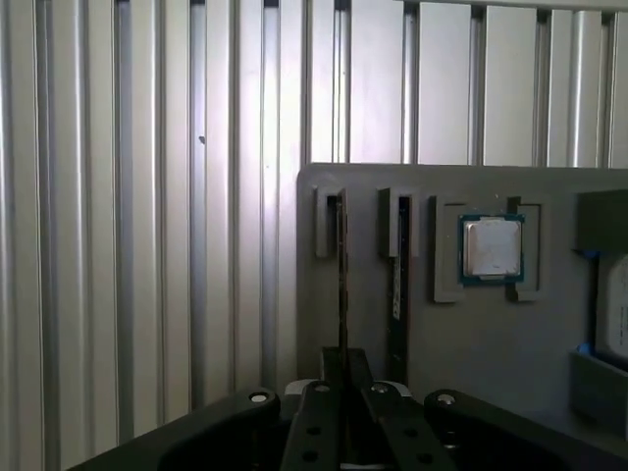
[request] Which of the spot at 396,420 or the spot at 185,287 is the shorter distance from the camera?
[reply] spot at 396,420
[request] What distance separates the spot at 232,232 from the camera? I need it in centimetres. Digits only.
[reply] 21.4
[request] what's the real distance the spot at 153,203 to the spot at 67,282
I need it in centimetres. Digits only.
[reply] 6.3
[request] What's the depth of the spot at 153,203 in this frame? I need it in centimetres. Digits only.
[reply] 21.0
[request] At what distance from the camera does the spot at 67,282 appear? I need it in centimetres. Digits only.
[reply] 20.8
